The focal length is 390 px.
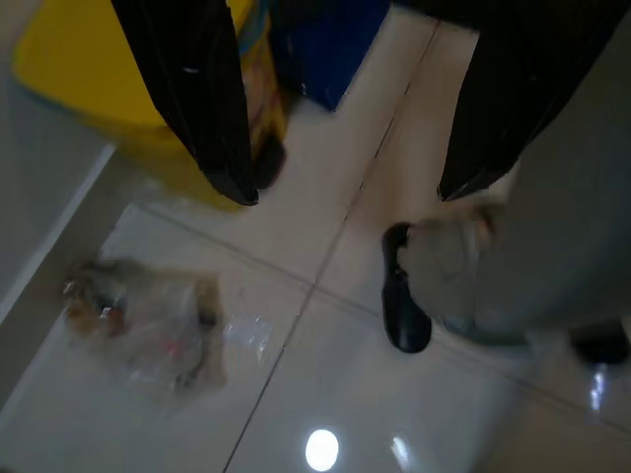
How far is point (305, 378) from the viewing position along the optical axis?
574mm

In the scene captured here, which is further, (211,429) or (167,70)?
(211,429)

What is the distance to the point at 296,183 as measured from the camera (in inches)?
25.70

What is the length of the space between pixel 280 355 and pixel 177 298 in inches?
6.78

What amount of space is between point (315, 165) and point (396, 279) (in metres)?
0.24

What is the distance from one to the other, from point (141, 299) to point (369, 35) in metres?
0.60

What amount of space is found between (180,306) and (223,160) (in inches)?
18.97

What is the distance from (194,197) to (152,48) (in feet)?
1.97

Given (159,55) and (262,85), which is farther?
(262,85)

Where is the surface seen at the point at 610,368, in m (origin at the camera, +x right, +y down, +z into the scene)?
(0.423, 0.173, 0.555)

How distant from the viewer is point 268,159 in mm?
631

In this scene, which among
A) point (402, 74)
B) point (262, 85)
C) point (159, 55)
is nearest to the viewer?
point (159, 55)

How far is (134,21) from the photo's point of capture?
6.2 cm

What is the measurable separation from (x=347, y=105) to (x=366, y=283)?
1.035ft

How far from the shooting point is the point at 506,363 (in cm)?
56.5

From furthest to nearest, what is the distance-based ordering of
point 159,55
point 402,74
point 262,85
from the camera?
point 402,74 > point 262,85 > point 159,55

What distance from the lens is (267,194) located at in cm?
65.1

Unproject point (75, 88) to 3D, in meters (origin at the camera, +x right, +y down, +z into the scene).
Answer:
(-0.228, -0.151, 0.365)

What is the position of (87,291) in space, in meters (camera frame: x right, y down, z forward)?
(-0.322, 0.062, 0.546)

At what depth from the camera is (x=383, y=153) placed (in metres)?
0.66

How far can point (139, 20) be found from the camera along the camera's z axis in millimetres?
62

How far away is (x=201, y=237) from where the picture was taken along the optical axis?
63.6 centimetres

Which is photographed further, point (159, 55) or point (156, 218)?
point (156, 218)
